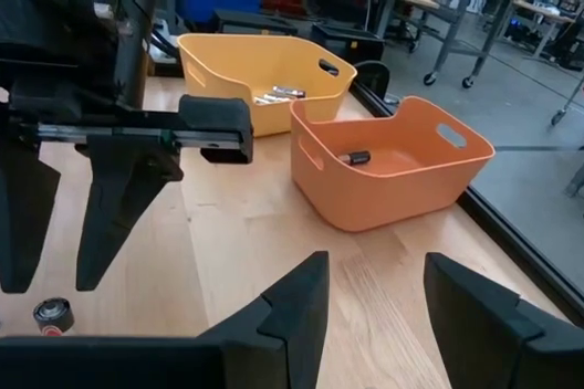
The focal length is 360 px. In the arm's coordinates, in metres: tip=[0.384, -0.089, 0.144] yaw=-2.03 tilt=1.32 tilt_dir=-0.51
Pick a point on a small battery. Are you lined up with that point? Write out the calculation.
Small battery: at (53, 316)
Where the gripper would land if lowered vertically: below the picture
Offset right in the picture: about -0.137 m
Offset up in the picture: about 0.031 m
Picture right, in the arm's axes = (cos(yaw), sin(yaw)) = (cos(-2.03), sin(-2.03)) = (-0.443, -0.896)
Picture up, in the arm's axes = (-sin(yaw), cos(yaw)) = (0.896, -0.443)
Move = offset right * picture right + offset up * picture up = -0.137 * (-0.443, -0.896) + 0.031 * (0.896, -0.443) = (0.088, 0.109) m
Target = tip + move = (0.384, -0.089) + (0.088, 0.109) = (0.472, 0.020) m
Distance to move = sqrt(0.088^2 + 0.109^2) = 0.140 m
Lined up (within 0.02 m)? 0.140 >= 0.02, so no
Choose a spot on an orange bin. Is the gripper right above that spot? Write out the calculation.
Orange bin: at (420, 170)
Where the gripper would land if lowered vertically: below the picture
Offset right in the picture: about 0.070 m
Offset up in the picture: about 0.196 m
Picture right, in the arm's axes = (cos(yaw), sin(yaw)) = (cos(-2.03), sin(-2.03)) = (-0.443, -0.896)
Picture up, in the arm's axes = (-sin(yaw), cos(yaw)) = (0.896, -0.443)
Move = offset right * picture right + offset up * picture up = 0.070 * (-0.443, -0.896) + 0.196 * (0.896, -0.443) = (0.145, -0.150) m
Target = tip + move = (0.384, -0.089) + (0.145, -0.150) = (0.529, -0.239) m
Distance to move = sqrt(0.145^2 + (-0.150)^2) = 0.209 m
Lined up (within 0.02 m)? 0.209 >= 0.02, so no
